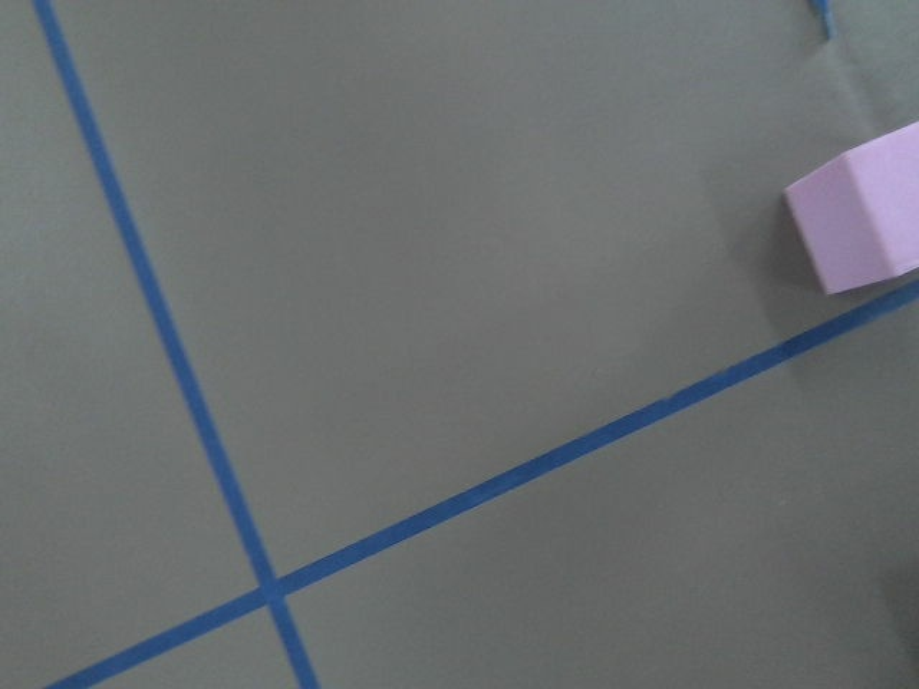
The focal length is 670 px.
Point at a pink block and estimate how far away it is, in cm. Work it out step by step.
Position in the image: (856, 204)
Opposite edges: (849, 151), (899, 275)
Size in the image = √((899 - 849)² + (275 - 151)²) = 134 px
True size ≈ 6.7 cm
Distance = focal length · true size / size in the image = 670 · 6.7 / 134 = 33.5 cm
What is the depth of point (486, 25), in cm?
37.9
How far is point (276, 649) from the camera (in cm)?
36.1
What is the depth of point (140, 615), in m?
0.364
